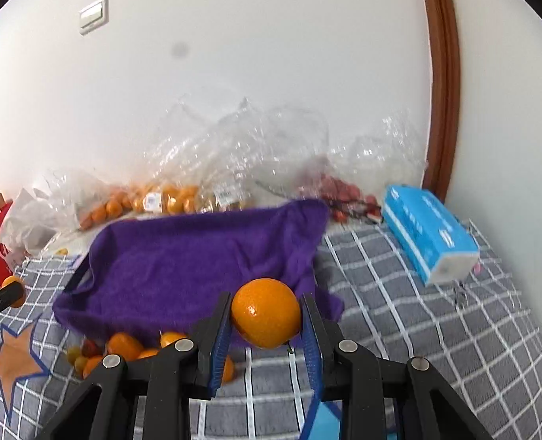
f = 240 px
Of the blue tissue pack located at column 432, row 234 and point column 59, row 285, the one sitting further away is point column 59, row 285.
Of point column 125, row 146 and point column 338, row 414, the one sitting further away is point column 125, row 146.
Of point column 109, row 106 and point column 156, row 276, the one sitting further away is point column 109, row 106.
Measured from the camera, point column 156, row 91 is 43.4 cm away.
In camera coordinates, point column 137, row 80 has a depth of 41.5 cm.
